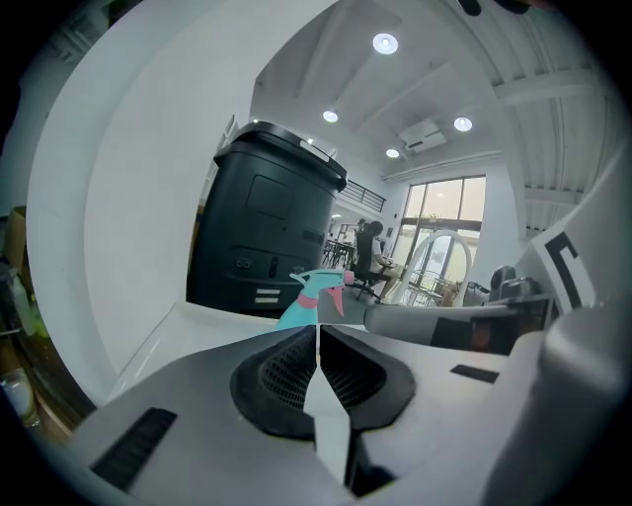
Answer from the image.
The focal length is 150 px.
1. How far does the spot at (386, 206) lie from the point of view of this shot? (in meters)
6.322 meters
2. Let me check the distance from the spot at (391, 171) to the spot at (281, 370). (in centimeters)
742.0 centimeters
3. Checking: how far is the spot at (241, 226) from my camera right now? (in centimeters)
46.3 centimeters
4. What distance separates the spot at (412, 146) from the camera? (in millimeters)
4004 millimeters
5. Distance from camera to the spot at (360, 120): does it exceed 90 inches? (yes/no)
yes
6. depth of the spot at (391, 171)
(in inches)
222.6 inches
